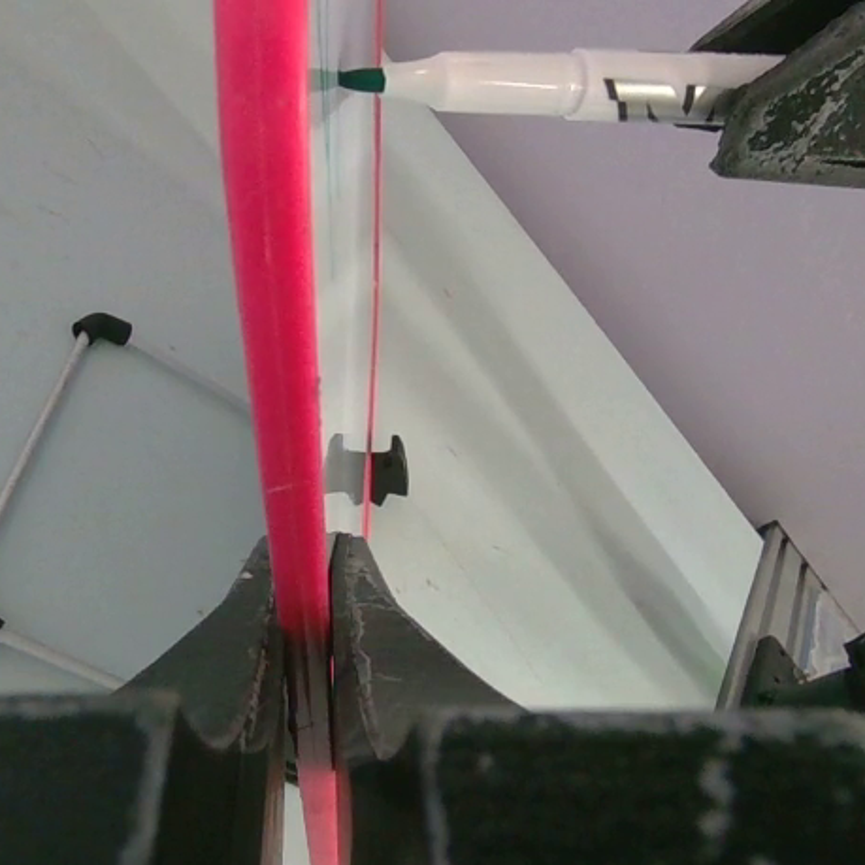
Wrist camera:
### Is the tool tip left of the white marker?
yes

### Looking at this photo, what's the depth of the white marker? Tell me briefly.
Close to 12 centimeters.

